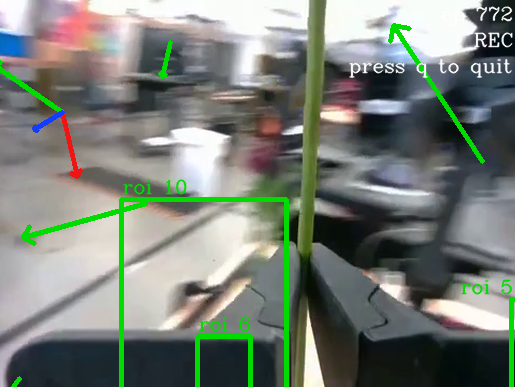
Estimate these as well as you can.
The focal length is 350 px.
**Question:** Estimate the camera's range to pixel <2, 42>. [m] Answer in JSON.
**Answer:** {"result_m": 3.18}

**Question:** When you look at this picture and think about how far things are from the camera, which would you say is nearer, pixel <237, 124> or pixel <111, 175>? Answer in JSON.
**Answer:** {"result": "pixel <111, 175>"}

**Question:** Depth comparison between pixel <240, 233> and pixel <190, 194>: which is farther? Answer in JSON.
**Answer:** {"result": "pixel <190, 194>"}

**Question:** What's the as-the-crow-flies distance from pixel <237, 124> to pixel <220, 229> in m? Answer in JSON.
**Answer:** {"result_m": 2.56}

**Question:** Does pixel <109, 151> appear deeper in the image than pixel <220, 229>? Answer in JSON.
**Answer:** {"result": true}

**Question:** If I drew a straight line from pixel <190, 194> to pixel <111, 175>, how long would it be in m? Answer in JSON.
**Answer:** {"result_m": 0.87}

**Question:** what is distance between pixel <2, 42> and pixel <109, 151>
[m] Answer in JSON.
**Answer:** {"result_m": 1.51}

